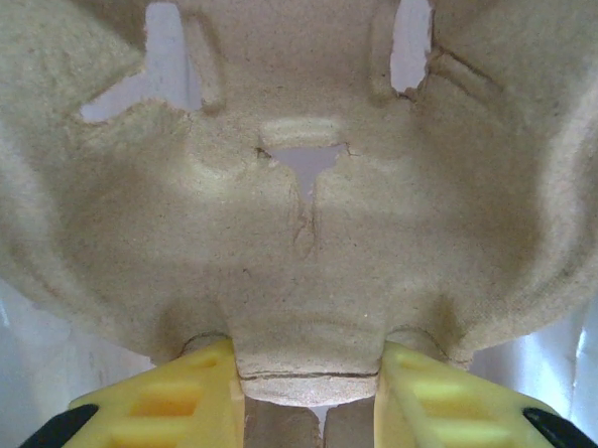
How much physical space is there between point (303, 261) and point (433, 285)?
0.03m

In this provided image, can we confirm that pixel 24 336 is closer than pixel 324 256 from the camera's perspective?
No

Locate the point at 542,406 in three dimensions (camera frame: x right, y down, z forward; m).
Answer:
(0.040, 0.030, 0.065)

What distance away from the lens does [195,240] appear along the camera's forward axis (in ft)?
0.32

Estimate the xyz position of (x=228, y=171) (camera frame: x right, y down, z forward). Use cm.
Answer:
(-1.8, -1.4, 10.3)

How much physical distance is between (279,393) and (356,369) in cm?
1.8

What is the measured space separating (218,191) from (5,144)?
0.04 meters

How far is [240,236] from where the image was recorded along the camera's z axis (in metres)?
0.10

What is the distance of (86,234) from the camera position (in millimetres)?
92

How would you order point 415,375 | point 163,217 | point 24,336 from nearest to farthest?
point 415,375
point 163,217
point 24,336

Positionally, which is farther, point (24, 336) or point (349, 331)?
point (24, 336)

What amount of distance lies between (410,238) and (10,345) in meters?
0.22

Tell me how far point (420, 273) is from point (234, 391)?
0.161 feet

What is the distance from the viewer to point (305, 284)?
0.307 ft

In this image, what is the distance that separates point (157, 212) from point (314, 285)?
0.04 metres

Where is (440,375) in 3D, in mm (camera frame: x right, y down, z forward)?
(27, 29, 74)

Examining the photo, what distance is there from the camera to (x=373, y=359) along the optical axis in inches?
3.27

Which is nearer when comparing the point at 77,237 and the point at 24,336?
the point at 77,237

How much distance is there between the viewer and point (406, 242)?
0.10 metres

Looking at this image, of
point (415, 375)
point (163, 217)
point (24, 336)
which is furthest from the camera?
point (24, 336)

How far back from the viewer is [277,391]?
0.09 m

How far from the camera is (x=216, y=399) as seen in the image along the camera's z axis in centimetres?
6.6

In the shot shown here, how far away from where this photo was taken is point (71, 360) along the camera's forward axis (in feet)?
0.67
